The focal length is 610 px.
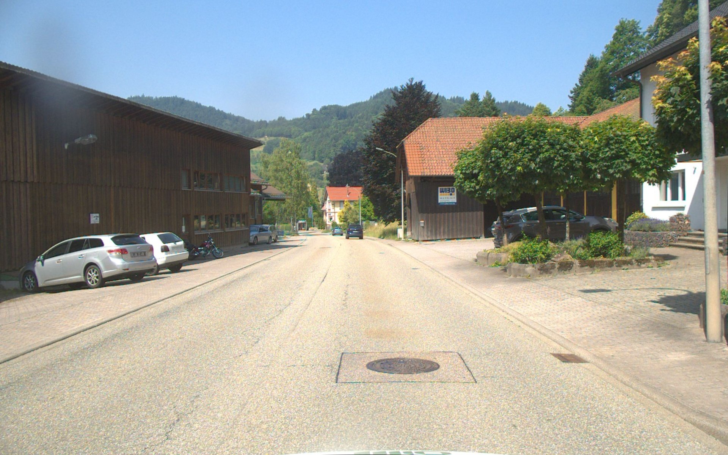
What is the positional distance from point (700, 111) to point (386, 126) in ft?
172

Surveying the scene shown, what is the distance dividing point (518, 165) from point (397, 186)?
46.8 meters

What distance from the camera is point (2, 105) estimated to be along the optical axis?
20731 mm

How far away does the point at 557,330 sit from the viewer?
8827mm

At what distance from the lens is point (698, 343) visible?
724 cm

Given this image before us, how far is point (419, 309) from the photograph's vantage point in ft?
36.4

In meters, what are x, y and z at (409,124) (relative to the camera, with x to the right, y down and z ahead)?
(3.76, -9.06, 58.46)

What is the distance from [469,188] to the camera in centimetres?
1965

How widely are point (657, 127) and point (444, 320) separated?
13.7ft

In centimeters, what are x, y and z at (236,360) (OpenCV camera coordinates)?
(-153, 149, 704)

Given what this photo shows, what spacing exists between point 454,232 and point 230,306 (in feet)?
109

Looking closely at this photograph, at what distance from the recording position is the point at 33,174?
72.8ft

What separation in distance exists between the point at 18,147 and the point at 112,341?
51.9 feet

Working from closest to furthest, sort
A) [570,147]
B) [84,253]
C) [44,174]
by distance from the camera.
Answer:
[570,147]
[84,253]
[44,174]

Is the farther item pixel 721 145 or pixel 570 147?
pixel 570 147

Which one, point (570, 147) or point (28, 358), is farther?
point (570, 147)

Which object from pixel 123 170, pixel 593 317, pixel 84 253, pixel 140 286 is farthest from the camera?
pixel 123 170

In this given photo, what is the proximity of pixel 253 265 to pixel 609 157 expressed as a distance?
1513 centimetres

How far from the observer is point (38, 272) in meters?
18.8

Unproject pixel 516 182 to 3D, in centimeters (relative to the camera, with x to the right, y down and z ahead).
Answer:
(367, -97, 1527)

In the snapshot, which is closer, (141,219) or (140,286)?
(140,286)

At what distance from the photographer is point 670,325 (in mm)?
8344

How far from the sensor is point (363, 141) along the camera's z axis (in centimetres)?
6034
